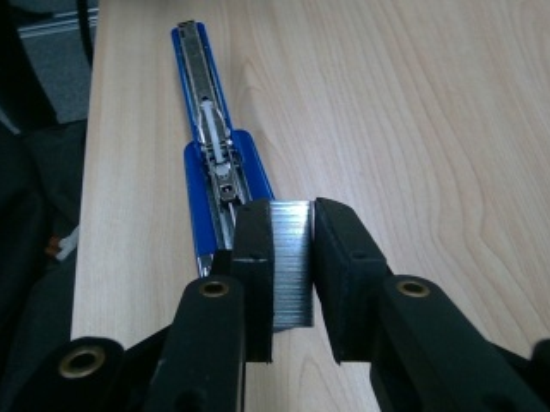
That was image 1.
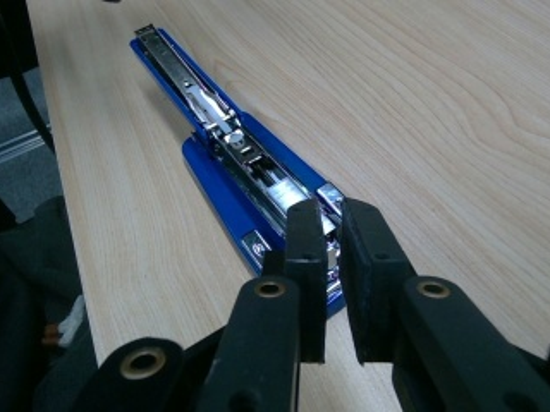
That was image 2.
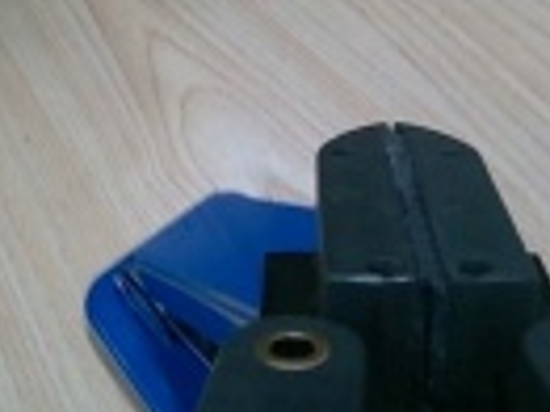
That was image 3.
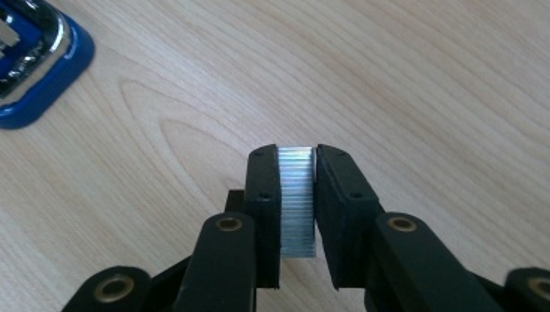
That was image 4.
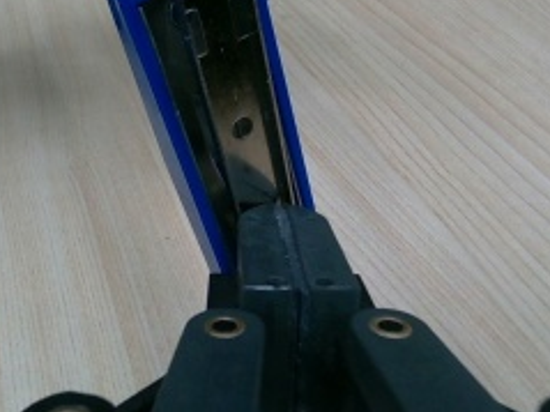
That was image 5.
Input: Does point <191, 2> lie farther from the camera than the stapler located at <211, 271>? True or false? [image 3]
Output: true
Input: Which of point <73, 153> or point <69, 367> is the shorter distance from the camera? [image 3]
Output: It's point <69, 367>.
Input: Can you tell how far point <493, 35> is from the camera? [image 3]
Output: Roughly 260 millimeters.
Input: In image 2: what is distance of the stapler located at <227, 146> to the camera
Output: I'd say 192 millimeters.
